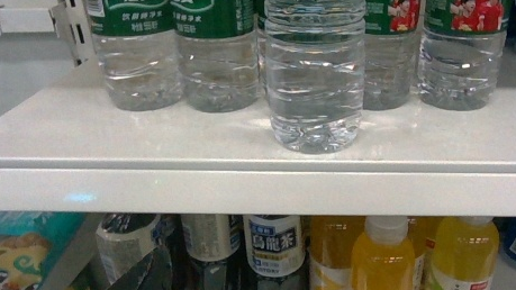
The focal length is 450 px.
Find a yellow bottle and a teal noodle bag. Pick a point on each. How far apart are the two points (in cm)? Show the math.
Yellow bottle: at (463, 263), depth: about 46.3 cm
Teal noodle bag: at (3, 255), depth: about 50.4 cm
Difference in the image plane: about 50.7 cm
Depth difference = 50.4 - 46.3 = 4.1 cm
Total distance = sqrt(difference in the image plane^2 + depth difference^2) = sqrt(50.7^2 + 4.1^2) = 50.9 cm
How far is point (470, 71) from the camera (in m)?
0.352
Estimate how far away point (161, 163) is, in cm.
29.9
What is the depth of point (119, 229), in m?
0.431
